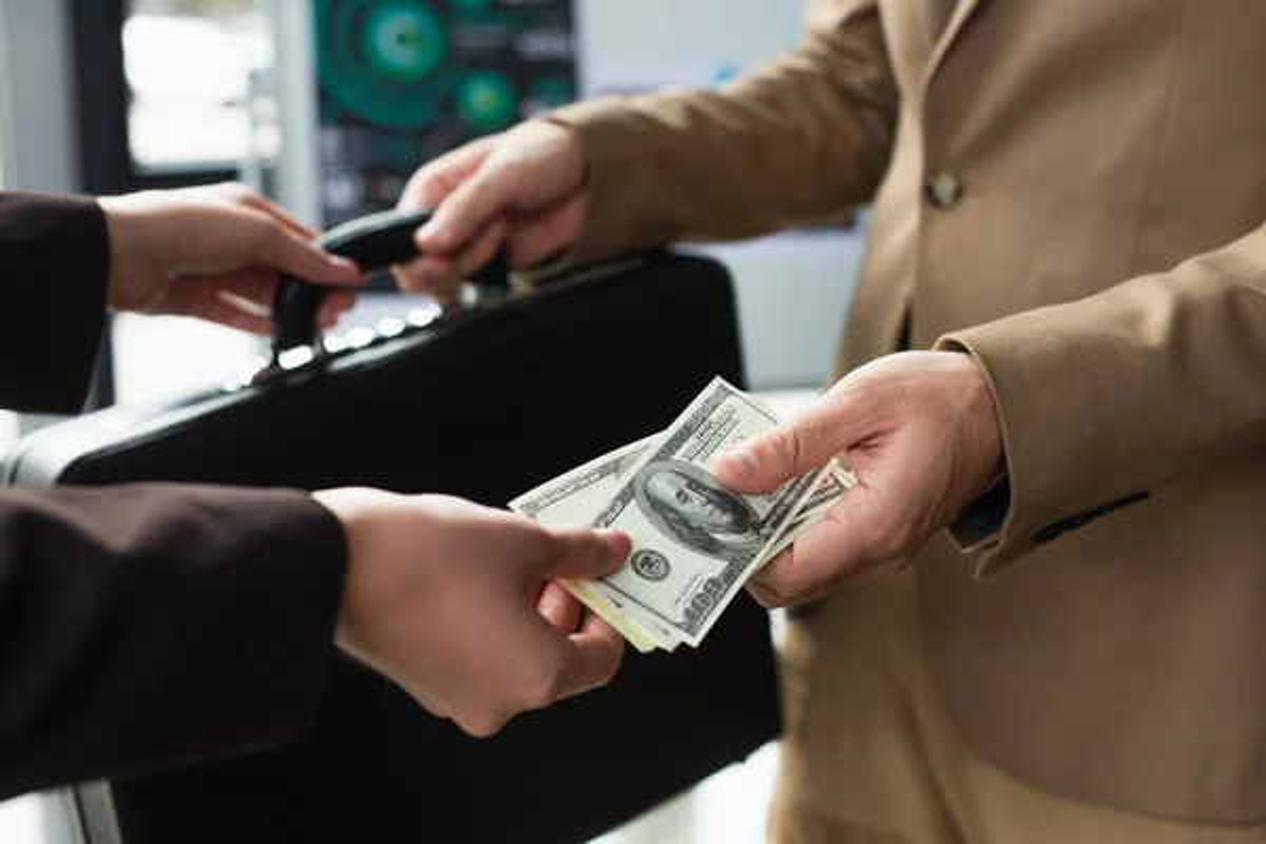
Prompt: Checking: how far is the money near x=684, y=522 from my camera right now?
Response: 77.1cm

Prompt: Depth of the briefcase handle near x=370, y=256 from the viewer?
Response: 92.6cm

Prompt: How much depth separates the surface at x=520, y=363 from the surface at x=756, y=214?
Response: 13.8cm

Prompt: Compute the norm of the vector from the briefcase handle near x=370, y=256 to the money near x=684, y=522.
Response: 23.7cm

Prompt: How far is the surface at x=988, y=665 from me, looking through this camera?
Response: 91.2cm

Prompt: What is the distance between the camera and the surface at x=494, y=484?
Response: 88.4cm

